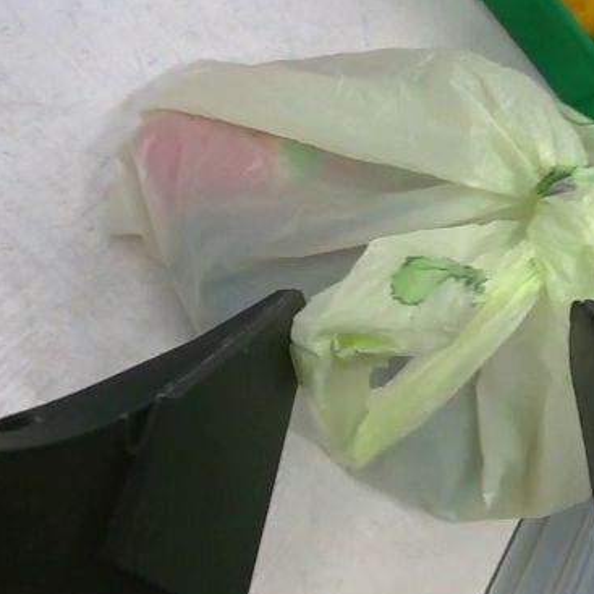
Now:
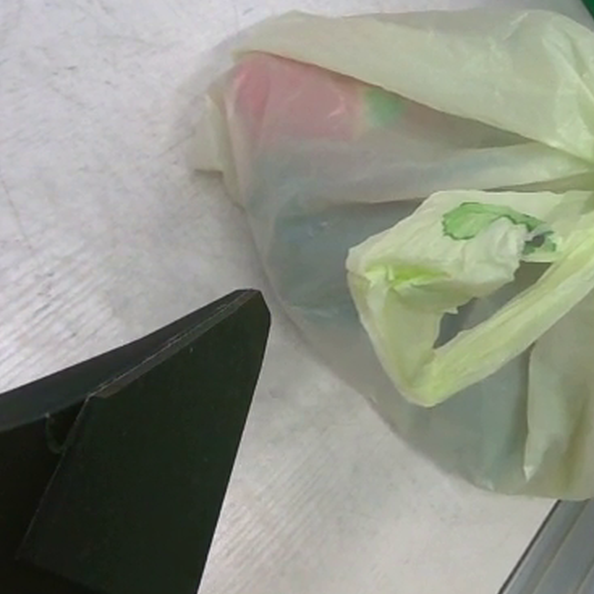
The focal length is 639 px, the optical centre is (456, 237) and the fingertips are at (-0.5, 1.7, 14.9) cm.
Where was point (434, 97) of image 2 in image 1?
[350, 147]
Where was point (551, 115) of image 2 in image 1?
[467, 156]
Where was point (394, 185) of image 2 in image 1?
[319, 237]
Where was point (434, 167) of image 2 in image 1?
[357, 215]
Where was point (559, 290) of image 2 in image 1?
[484, 331]
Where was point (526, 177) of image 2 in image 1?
[449, 217]
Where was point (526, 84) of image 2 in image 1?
[440, 127]
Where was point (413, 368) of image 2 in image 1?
[348, 431]
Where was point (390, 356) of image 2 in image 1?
[328, 426]
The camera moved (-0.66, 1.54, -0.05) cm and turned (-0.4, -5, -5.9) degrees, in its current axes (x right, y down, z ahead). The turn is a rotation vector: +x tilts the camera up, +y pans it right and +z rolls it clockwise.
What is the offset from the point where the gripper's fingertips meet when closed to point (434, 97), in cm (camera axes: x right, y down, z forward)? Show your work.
Match in image 1: (350, 147)
Lens distortion: small
With the camera's turn undone = (350, 147) rotated by (0.4, 5, 5.9) degrees = (416, 136)
Shift in y = 136 - 97 = 39 px
Pixels from centre = 136 - 237 = -101 px
Depth = (focal length * move down - pixels from centre * move ahead) / shift = (639 * 1.54 - (-101) * (-0.05)) / 39 = (984.06 - 5.05) / 39 = 979.01 / 39 = 25.1 cm
Right of the camera = (x - centre x) * depth / focal length = (434 - 456) * 25.1 / 639 = -0.9 cm
Down from the camera = (y - centre y) * depth / focal length = (97 - 237) * 25.1 / 639 = -5.5 cm
From the fingertips = (right, down, depth) - fingertips = (-0.9, -5.5, 25.1) - (-0.5, 1.7, 14.9) = (-0.4, -7.2, 10.2) cm
Between the fingers? no
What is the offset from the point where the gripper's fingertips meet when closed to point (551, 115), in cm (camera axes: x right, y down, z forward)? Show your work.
Match in image 1: (467, 156)
Lens distortion: small
With the camera's turn undone = (467, 156) rotated by (0.4, 5, 5.9) degrees = (532, 155)
Shift in y = 155 - 115 = 40 px
Pixels from centre = 155 - 237 = -82 px
Depth = (focal length * move down - pixels from centre * move ahead) / shift = (639 * 1.54 - (-82) * (-0.05)) / 40 = (984.06 - 4.1) / 40 = 979.96 / 40 = 24.5 cm
Right of the camera = (x - centre x) * depth / focal length = (551 - 456) * 24.5 / 639 = 3.6 cm
Down from the camera = (y - centre y) * depth / focal length = (115 - 237) * 24.5 / 639 = -4.7 cm
From the fingertips = (right, down, depth) - fingertips = (3.6, -4.7, 24.5) - (-0.5, 1.7, 14.9) = (4.1, -6.4, 9.6) cm
Between the fingers? no
